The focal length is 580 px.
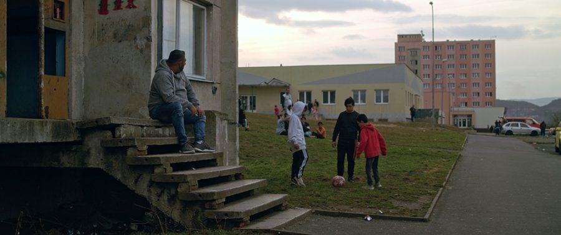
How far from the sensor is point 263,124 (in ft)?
106

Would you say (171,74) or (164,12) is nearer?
(171,74)

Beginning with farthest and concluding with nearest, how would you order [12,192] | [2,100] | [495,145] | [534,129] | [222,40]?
1. [534,129]
2. [495,145]
3. [222,40]
4. [12,192]
5. [2,100]

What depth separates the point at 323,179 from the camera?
1316cm

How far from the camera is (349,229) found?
8.55 meters

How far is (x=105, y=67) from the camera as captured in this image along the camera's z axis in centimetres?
1091

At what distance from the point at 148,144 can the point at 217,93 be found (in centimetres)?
490

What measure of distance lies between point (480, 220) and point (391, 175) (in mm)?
4920

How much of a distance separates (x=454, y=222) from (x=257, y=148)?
1069 centimetres

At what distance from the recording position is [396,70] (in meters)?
59.0

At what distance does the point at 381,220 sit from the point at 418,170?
652 cm

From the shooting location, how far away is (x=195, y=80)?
12.3 meters

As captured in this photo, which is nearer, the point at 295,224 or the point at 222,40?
the point at 295,224

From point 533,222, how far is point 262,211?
4.26 metres

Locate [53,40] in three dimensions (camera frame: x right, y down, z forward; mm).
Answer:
(-4150, -1412, 10672)

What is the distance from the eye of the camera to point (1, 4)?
318 inches

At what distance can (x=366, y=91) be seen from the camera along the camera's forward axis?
5944 centimetres

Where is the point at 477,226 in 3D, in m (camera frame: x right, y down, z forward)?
(2.98, 1.65, 8.86)

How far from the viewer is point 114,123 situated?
27.0 ft

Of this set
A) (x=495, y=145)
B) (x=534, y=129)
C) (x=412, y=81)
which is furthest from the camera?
(x=412, y=81)

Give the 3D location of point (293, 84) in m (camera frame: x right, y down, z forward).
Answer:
(1.38, -3.41, 60.34)

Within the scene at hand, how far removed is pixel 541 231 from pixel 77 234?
23.1 feet

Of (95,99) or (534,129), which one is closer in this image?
(95,99)
